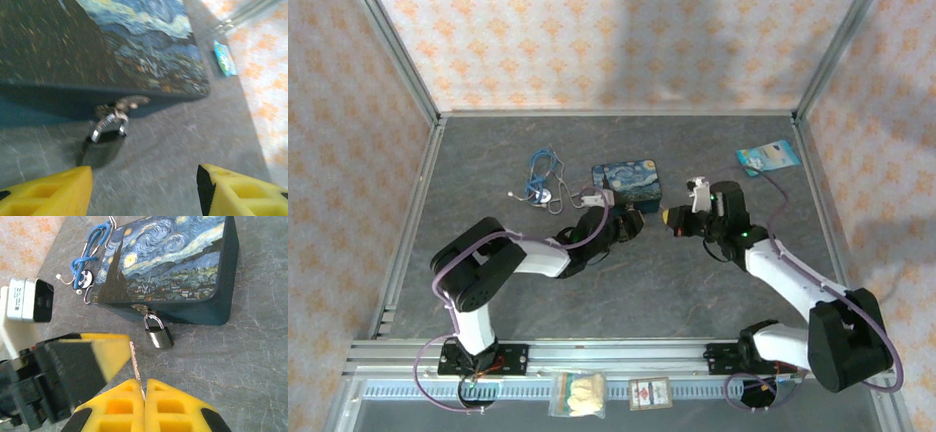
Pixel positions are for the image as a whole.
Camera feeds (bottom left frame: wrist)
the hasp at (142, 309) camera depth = 21.0 cm.
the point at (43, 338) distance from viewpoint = 43.6 cm.
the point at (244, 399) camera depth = 17.2 cm.
